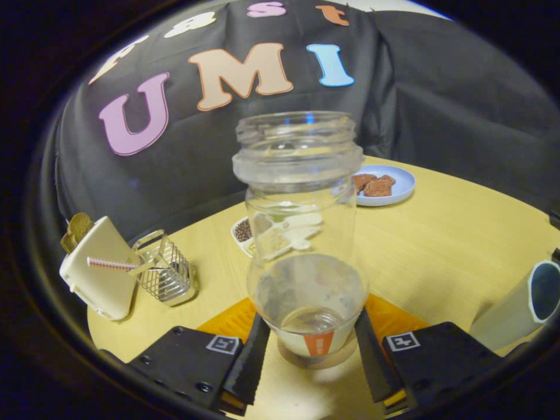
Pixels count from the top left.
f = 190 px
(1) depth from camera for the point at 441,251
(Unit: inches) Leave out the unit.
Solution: 7.4
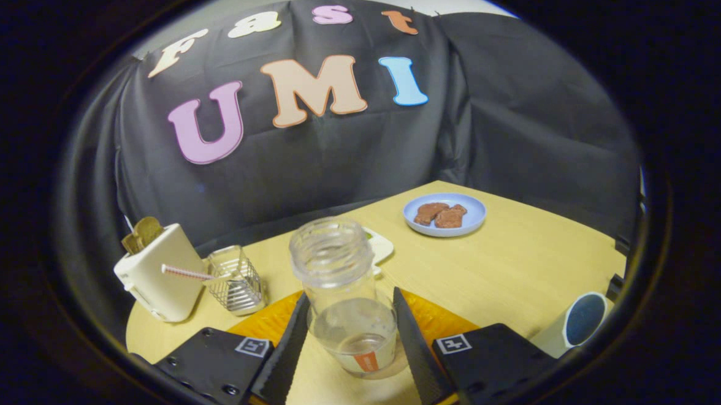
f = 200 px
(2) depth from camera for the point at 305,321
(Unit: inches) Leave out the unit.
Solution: 4.0
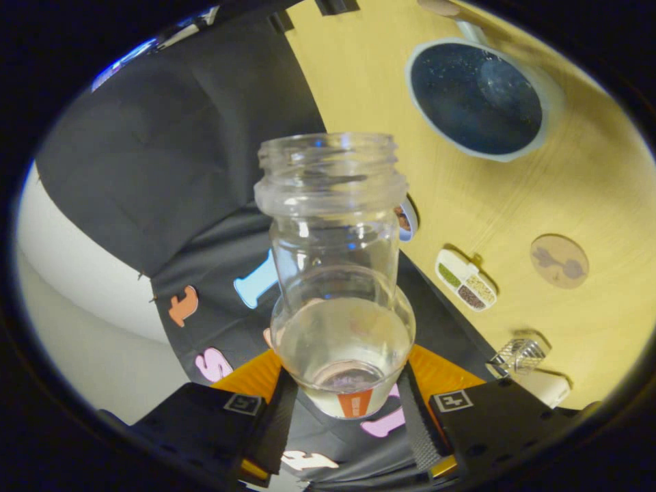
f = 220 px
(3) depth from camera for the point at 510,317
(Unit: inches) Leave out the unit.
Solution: 11.1
